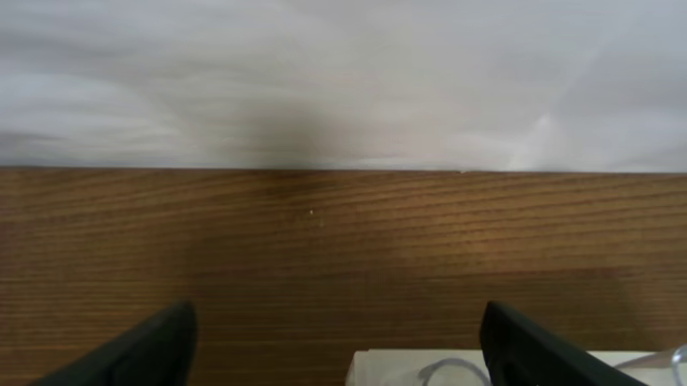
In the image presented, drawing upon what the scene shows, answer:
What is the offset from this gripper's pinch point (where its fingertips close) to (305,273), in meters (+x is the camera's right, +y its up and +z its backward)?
(-0.021, -0.016, -0.128)

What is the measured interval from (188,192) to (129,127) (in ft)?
0.194

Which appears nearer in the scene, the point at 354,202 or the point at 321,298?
the point at 321,298

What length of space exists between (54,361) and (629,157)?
402 mm

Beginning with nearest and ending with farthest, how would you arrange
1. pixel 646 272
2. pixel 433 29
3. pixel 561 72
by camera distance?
pixel 433 29
pixel 561 72
pixel 646 272

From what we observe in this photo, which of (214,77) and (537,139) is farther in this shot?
(537,139)

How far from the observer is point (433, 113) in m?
0.223

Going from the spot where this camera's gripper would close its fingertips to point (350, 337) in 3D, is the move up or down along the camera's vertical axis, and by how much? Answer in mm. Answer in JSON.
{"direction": "down", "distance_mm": 48}

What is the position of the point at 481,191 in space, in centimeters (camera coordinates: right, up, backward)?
(10.8, 0.2, -25.9)

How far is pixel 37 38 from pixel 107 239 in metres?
0.126

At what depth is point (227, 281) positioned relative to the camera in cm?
22.1

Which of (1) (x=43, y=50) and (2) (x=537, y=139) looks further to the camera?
(2) (x=537, y=139)

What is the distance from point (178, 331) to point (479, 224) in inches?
8.27

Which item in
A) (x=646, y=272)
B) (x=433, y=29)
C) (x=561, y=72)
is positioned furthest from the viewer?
(x=646, y=272)

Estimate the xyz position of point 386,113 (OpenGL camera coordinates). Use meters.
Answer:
(0.032, 0.052, -0.224)

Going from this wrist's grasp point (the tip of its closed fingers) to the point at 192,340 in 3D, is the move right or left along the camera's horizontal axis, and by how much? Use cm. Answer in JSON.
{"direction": "left", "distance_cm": 4.1}

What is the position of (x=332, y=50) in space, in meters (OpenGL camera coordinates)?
(-0.003, 0.078, -0.188)

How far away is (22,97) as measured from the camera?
0.712 ft

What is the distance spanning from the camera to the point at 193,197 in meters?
0.255

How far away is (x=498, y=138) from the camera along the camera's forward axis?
0.240 meters

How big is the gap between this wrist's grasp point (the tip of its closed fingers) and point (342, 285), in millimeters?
125

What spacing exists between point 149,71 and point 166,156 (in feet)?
0.258

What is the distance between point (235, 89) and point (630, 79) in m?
0.234

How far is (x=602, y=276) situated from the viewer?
22.5 cm

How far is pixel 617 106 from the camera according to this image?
218mm

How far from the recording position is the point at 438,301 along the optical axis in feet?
0.701

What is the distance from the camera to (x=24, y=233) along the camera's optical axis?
238 millimetres
